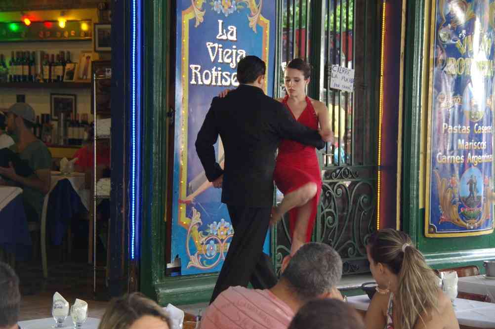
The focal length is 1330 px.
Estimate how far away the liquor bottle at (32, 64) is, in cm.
1340.0
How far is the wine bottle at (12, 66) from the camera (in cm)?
1370.0
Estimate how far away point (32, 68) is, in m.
13.36
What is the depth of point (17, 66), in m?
13.61
